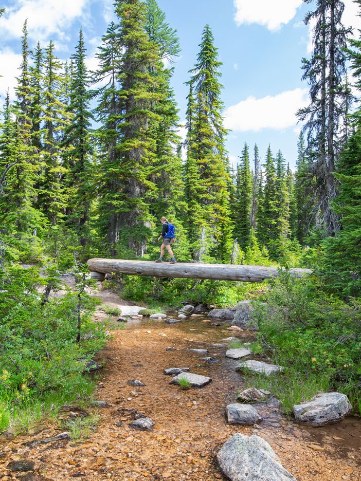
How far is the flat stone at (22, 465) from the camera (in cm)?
414.1
